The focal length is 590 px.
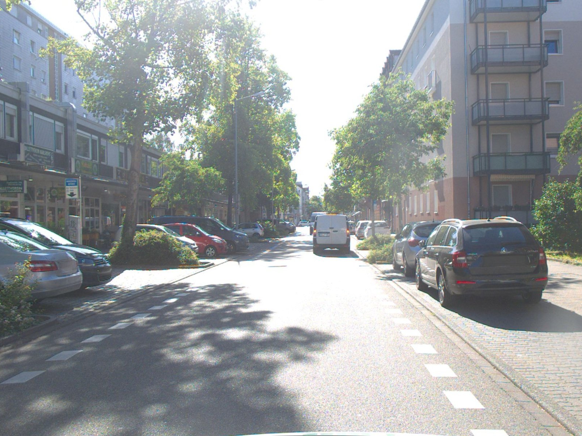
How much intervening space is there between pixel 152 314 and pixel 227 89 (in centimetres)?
1430

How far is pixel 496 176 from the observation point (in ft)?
105

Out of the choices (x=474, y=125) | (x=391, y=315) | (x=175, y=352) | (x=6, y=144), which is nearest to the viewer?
(x=175, y=352)

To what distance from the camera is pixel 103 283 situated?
46.0 ft

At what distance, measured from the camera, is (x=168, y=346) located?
7.60m

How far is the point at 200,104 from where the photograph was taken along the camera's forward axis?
2232 cm

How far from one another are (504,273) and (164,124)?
15182 millimetres

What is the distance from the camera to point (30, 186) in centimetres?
2805

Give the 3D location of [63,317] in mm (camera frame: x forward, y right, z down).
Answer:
(10690, -4062, 1696)

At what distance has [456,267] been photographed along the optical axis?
962 cm

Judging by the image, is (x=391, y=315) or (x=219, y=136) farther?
(x=219, y=136)

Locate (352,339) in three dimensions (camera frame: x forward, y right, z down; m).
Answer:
(7.56, 0.80, 1.50)

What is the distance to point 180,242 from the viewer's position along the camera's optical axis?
974 inches

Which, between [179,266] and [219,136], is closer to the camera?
[179,266]

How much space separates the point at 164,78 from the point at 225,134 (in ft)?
81.6

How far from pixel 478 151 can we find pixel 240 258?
1528 centimetres

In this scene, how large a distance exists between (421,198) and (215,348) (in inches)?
1527

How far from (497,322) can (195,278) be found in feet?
35.8

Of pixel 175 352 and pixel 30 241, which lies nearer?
pixel 175 352

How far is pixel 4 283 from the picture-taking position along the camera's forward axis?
34.5 feet

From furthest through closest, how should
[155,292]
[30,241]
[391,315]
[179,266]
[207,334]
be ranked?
[179,266] > [155,292] > [30,241] > [391,315] > [207,334]

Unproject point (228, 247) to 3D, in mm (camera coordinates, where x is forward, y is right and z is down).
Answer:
(28789, -3010, 1351)

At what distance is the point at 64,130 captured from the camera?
105ft
